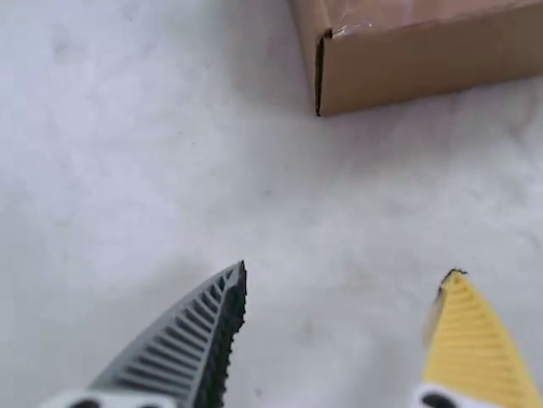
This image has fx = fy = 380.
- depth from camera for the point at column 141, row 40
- approximately 184 millimeters
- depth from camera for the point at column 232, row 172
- approximately 162 millimeters
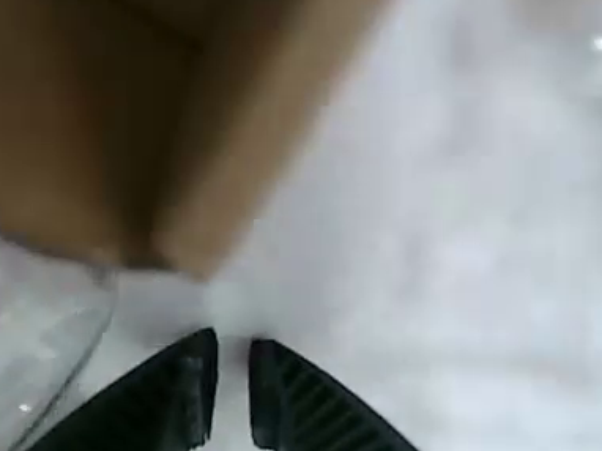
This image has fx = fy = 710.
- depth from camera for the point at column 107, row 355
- approximately 131 millimeters
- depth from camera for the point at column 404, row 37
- approximately 105 millimeters
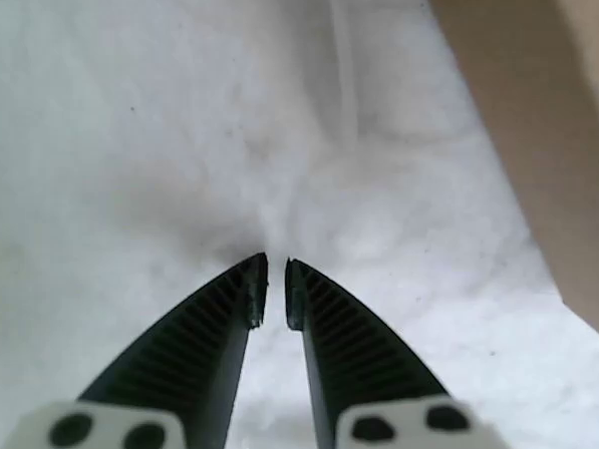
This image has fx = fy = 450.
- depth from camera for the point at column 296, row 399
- approximately 149 millimeters
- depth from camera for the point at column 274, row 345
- approximately 143 millimeters
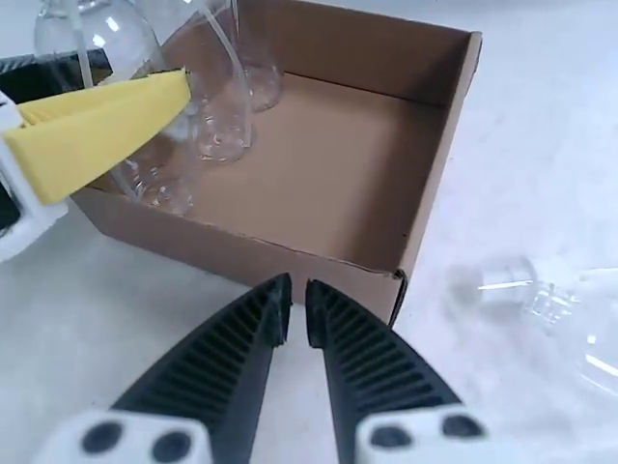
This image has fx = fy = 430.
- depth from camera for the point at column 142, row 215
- approximately 182 millimeters
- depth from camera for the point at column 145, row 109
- approximately 139 millimeters
